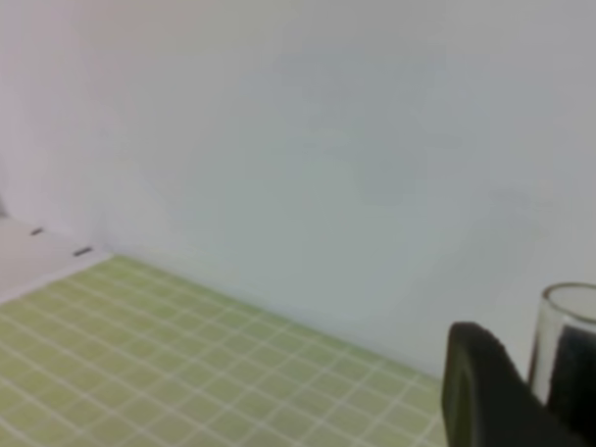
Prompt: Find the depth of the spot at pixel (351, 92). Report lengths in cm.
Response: 64.6

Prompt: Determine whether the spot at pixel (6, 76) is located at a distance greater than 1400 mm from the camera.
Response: No.

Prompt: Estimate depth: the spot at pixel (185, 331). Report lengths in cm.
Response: 78.1

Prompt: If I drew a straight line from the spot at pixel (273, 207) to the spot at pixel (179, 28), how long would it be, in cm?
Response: 25.4

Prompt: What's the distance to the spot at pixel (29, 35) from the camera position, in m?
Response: 0.962

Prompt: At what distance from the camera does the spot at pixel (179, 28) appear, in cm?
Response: 76.5

